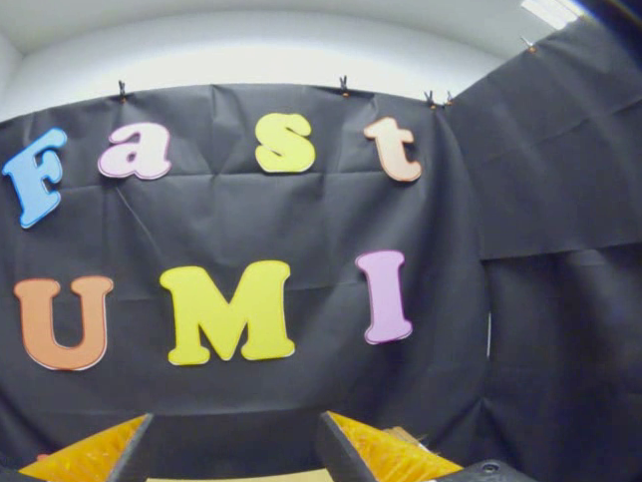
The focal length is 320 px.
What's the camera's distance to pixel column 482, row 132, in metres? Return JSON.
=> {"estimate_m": 0.974}
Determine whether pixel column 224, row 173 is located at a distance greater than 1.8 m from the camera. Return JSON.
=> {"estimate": false}
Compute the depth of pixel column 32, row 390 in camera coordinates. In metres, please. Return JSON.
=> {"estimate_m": 0.535}
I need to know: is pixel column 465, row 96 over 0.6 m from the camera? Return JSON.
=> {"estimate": true}
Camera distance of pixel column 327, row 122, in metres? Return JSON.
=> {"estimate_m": 1.028}
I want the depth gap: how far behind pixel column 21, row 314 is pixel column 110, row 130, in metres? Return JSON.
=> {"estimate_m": 0.225}
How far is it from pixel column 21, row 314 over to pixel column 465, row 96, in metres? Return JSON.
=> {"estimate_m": 1.724}
